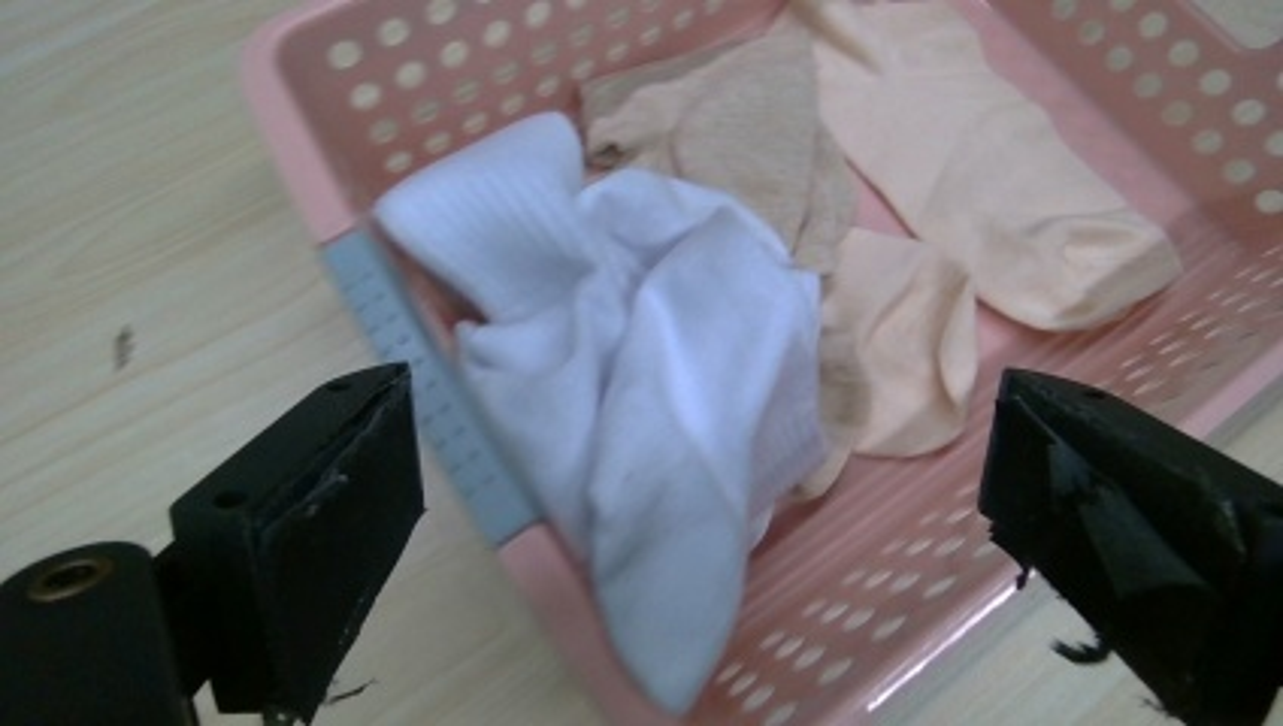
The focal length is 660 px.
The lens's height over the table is 22.1cm.
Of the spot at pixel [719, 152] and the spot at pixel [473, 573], the spot at pixel [473, 573] is lower.
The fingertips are 11.1cm off the table.
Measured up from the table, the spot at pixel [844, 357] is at 1.7cm.
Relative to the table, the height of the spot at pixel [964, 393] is 1.6cm.
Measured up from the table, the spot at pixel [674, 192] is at 5.0cm.
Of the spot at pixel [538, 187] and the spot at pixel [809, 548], the spot at pixel [809, 548] is lower.
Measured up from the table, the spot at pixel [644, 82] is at 2.1cm.
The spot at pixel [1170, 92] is 2.8cm above the table.
